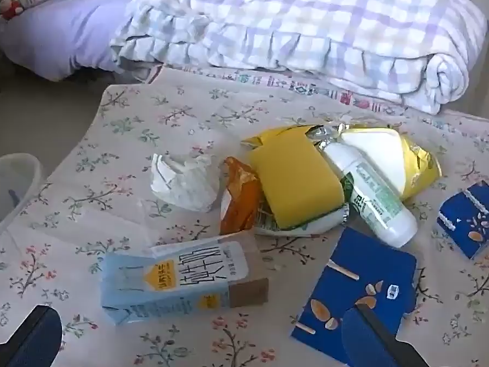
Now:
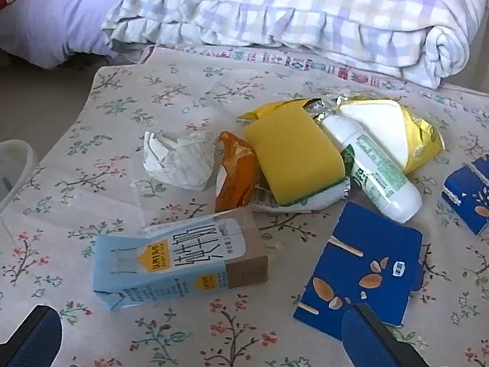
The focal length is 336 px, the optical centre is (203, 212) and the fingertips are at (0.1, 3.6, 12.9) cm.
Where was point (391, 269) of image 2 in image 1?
[386, 292]
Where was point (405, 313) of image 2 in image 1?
[398, 333]
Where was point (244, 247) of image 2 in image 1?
[246, 270]
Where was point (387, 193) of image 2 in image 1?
[384, 219]
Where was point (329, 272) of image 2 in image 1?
[326, 295]
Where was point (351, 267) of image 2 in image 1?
[347, 289]
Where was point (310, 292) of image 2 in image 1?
[307, 312]
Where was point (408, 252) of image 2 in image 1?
[403, 275]
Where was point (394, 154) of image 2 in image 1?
[392, 181]
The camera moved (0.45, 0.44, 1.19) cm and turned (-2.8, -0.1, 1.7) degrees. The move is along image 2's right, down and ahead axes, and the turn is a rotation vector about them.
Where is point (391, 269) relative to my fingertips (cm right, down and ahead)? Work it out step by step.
Match in image 1: (386, 292)
Lens distortion: too large to triangulate
Depth by eye ~ 20.9 cm
Right of the camera ~ 13.3 cm
Down from the camera ~ 4.0 cm
Offset = (right, down, depth) - fingertips = (13.3, 4.0, 20.9) - (0.1, 3.6, 12.9) = (13.2, 0.4, 8.0) cm
Between the fingers? no
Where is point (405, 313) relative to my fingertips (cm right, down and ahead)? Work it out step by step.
Match in image 1: (398, 333)
Lens distortion: too large to triangulate
Depth by eye ~ 20.1 cm
Right of the camera ~ 14.4 cm
Down from the camera ~ 7.2 cm
Offset = (right, down, depth) - fingertips = (14.4, 7.2, 20.1) - (0.1, 3.6, 12.9) = (14.3, 3.6, 7.2) cm
Between the fingers? no
